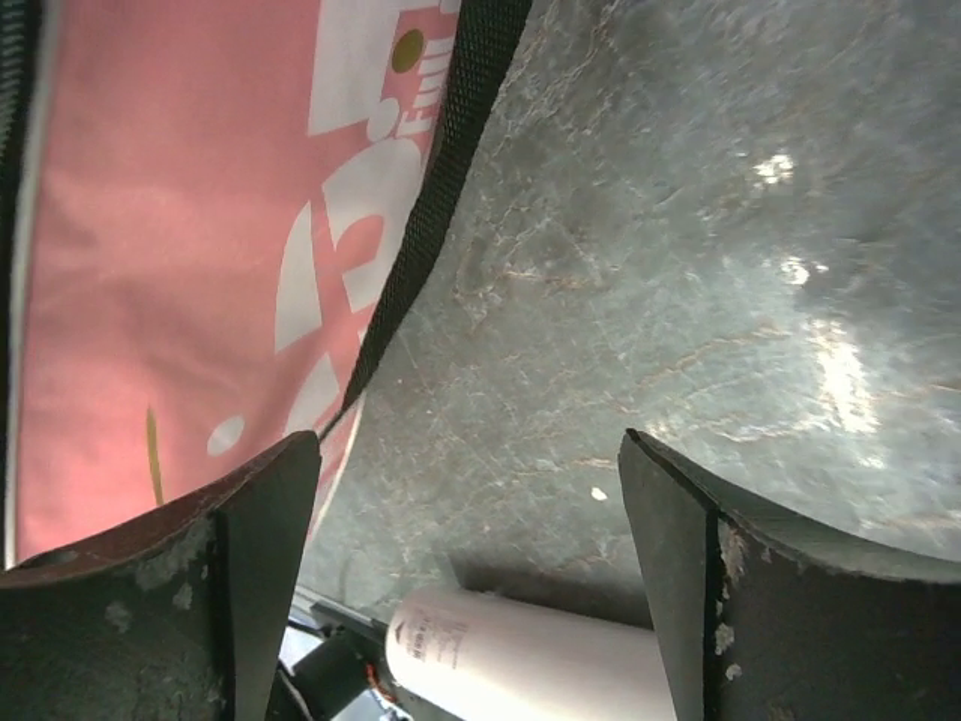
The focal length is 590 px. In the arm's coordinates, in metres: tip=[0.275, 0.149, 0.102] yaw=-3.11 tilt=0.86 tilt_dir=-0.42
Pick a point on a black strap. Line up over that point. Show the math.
Black strap: pixel (491, 23)
Going straight down, the gripper lands at: (657, 330)
Error right in the picture ≈ -0.066 m
Error up in the picture ≈ 0.092 m
Picture right, in the arm's axes = (cos(yaw), sin(yaw)) = (cos(-3.11), sin(-3.11)) = (-1.000, -0.032)
Picture up, in the arm's axes = (-sin(yaw), cos(yaw)) = (0.032, -1.000)
Move = error right × picture right + error up × picture up = -0.066 × (-1.000, -0.032) + 0.092 × (0.032, -1.000) = (0.069, -0.090) m
Target = tip + move = (0.275, 0.149) + (0.069, -0.090) = (0.344, 0.059) m
Distance to move = √(0.069² + (-0.090)²) = 0.113 m
Lined up to begin with (within 0.02 m)? 0.113 ≥ 0.02, so no
